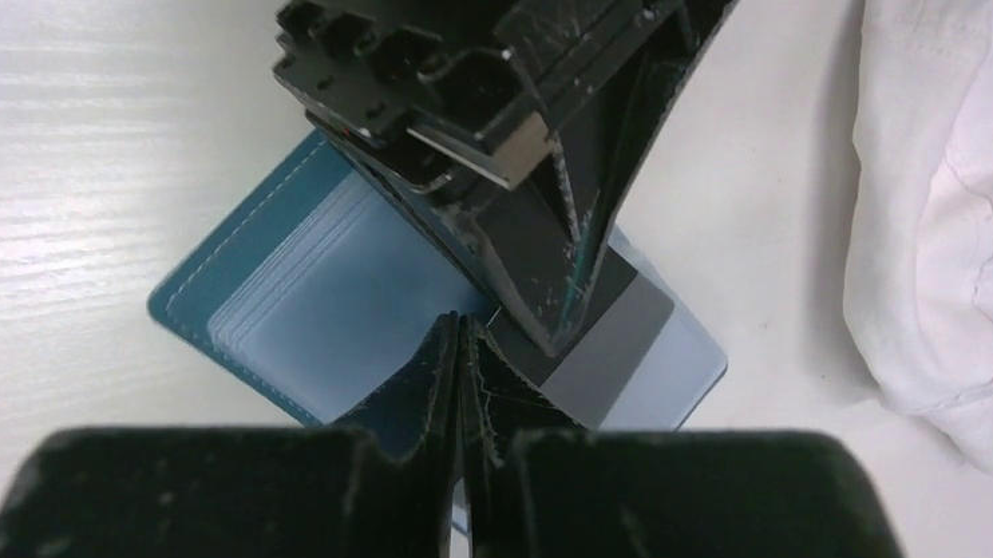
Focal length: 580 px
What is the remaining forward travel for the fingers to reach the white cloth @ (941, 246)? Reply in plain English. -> Roughly 1.9 inches.
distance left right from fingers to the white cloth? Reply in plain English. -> Approximately 6.6 inches to the right.
